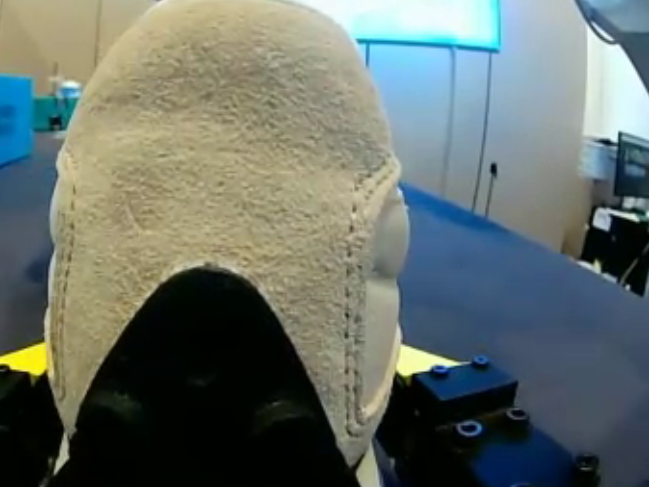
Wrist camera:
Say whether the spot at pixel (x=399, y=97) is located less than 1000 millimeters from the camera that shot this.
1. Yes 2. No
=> 2
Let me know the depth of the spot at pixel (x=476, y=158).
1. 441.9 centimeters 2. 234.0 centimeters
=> 2
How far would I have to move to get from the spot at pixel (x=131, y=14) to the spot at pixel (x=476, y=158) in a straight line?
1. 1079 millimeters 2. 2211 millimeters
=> 2
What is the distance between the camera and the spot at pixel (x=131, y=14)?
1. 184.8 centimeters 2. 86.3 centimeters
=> 1
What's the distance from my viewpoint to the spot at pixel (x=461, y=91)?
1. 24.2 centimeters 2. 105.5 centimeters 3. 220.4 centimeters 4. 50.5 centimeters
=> 3
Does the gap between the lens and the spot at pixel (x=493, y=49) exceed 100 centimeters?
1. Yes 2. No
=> 1
